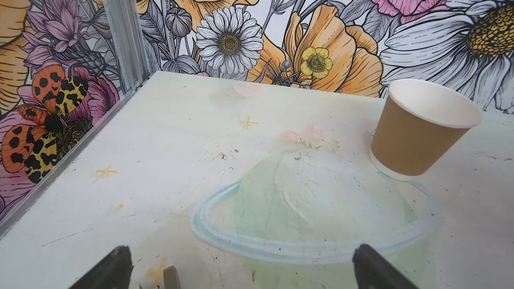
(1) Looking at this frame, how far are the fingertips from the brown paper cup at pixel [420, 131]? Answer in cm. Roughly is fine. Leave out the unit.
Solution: 23
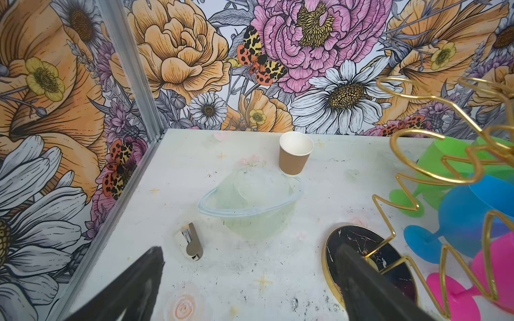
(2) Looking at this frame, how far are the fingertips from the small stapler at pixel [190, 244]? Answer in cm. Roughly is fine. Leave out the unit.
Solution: 29
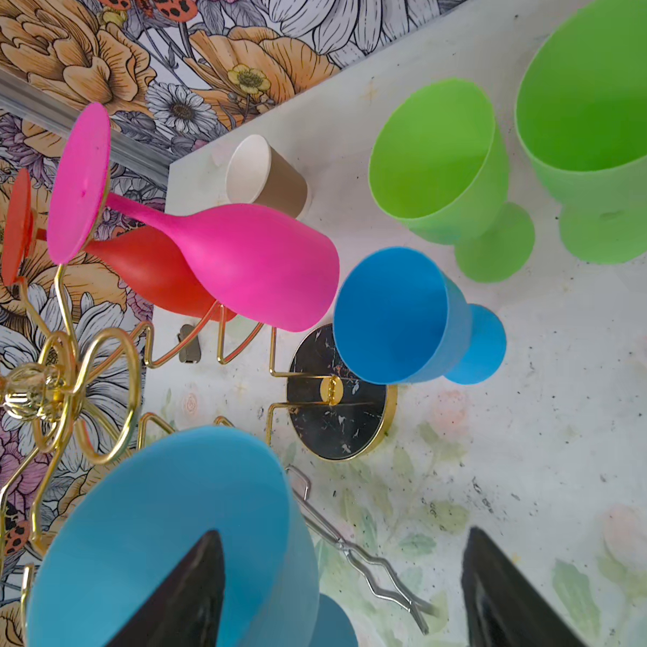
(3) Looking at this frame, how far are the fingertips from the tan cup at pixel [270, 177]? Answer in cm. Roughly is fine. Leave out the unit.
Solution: 43
